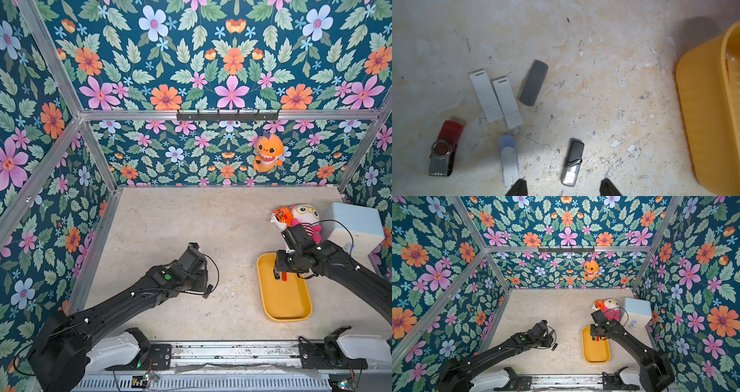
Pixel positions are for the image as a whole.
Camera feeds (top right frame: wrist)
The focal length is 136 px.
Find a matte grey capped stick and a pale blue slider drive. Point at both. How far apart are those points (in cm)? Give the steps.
Matte grey capped stick: pixel (534, 82), depth ≈ 16.8 cm
Pale blue slider drive: pixel (508, 158), depth ≈ 15.6 cm
Gap in the image plane ≈ 8.7 cm
Depth gap = 16.8 - 15.6 = 1.2 cm
Distance = sqrt(gap in the image plane^2 + depth gap^2) = sqrt(8.7^2 + 1.2^2) = 8.8 cm
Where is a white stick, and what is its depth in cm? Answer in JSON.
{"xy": [486, 96], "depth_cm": 15.8}
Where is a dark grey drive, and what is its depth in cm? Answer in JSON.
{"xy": [572, 161], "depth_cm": 17.3}
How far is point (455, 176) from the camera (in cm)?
15.2
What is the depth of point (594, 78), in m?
0.193
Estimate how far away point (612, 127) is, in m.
0.196
